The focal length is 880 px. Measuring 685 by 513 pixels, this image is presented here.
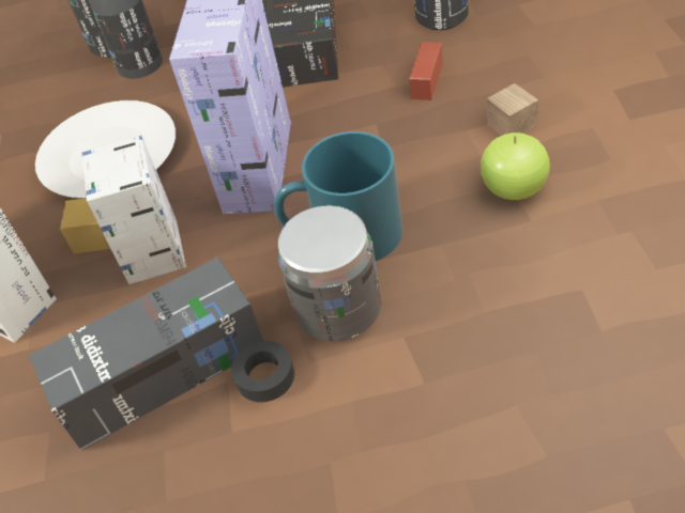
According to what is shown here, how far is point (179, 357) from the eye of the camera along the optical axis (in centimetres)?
79.9

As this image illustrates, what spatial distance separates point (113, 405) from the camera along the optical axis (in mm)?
793

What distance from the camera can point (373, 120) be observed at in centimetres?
105.7

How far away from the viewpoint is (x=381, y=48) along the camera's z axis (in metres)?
1.148

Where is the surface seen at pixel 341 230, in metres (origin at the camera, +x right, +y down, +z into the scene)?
(0.000, -0.024, 0.798)

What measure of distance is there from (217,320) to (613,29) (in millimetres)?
648

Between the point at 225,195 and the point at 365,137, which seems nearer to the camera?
the point at 365,137

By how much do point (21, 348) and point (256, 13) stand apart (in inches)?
16.55

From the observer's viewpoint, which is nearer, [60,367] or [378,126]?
[60,367]

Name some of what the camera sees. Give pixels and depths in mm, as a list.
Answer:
- box (233, 99): 861 mm
- cube (512, 111): 972 mm
- plate (97, 131): 1109 mm

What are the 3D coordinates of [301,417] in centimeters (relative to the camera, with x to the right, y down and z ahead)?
(-3.7, 14.6, 80.0)

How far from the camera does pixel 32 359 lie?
31.30 inches

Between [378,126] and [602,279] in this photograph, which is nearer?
[602,279]

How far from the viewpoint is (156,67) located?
118.4cm

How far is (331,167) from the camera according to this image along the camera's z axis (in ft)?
3.011

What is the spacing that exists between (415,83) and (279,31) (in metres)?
0.186

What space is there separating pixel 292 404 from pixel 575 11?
0.662 metres

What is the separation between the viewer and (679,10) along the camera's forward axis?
3.658 ft
